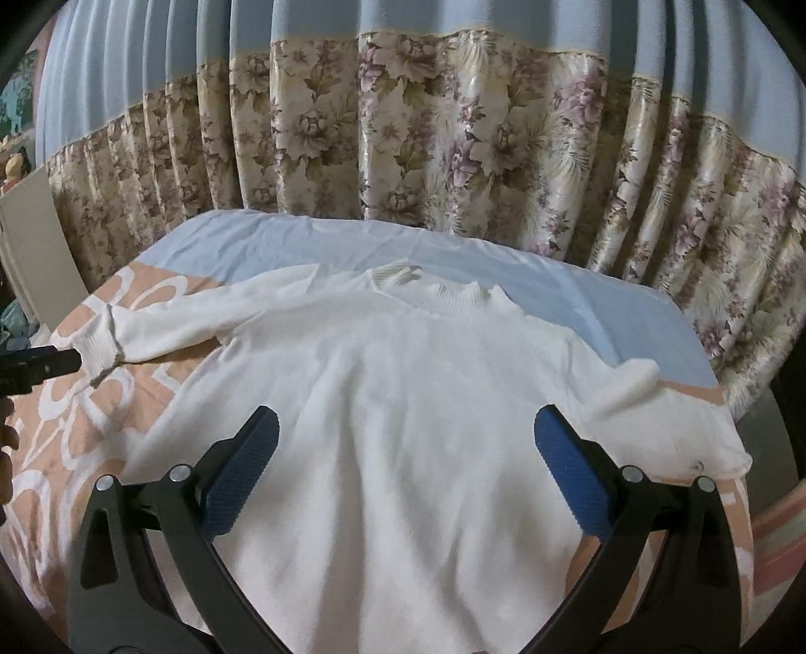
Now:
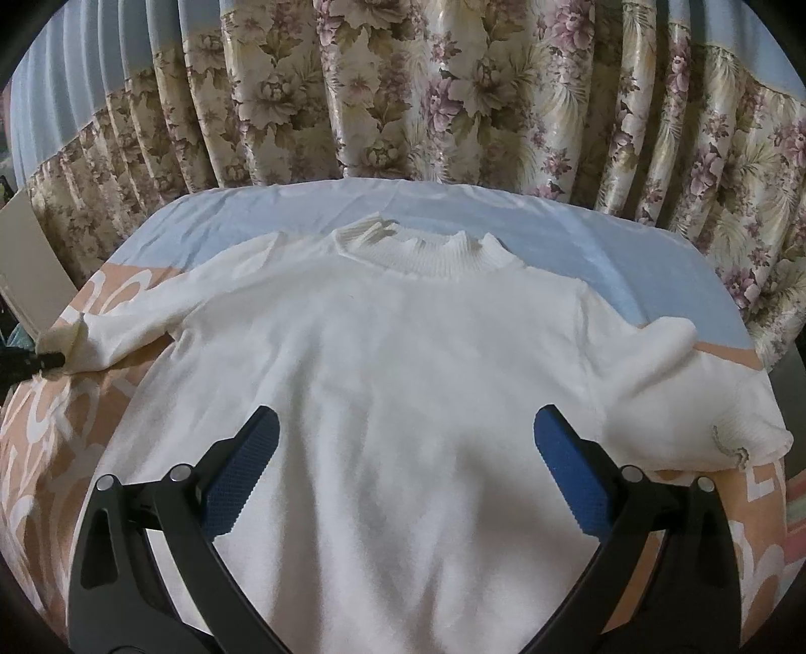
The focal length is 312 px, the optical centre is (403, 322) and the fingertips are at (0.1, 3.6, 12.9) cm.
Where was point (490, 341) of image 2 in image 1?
[497, 369]
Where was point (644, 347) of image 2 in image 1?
[616, 381]
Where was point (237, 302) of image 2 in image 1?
[288, 319]
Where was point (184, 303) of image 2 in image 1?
[236, 313]
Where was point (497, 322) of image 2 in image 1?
[503, 355]
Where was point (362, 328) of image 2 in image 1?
[398, 352]
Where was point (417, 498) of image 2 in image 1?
[443, 482]
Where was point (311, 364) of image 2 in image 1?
[357, 376]
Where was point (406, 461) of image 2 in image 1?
[435, 454]
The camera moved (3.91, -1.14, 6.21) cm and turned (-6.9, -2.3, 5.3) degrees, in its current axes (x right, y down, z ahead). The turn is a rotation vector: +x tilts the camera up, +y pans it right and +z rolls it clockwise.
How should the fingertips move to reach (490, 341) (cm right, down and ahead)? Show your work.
In image 1: (497, 369)
Lens distortion: too large to triangulate
Estimated depth ≈ 22.1 cm
Right of the camera = (x - centre x) · depth / focal length = (490 - 403) · 22.1 / 312 = 6.2 cm
Down from the camera = (y - centre y) · depth / focal length = (341 - 322) · 22.1 / 312 = 1.3 cm
From the fingertips = (right, down, depth) - fingertips = (6.2, 1.3, 22.1) - (0.1, 3.6, 12.9) = (6.1, -2.3, 9.2) cm
Is that point where the fingertips would close? no
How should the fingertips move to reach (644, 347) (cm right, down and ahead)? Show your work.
In image 1: (616, 381)
Lens distortion: too large to triangulate
Estimated depth ≈ 18.4 cm
Right of the camera ≈ 18.2 cm
Down from the camera ≈ 1.9 cm
From the fingertips = (right, down, depth) - fingertips = (18.2, 1.9, 18.4) - (0.1, 3.6, 12.9) = (18.1, -1.7, 5.5) cm
Is that point where the fingertips would close? no
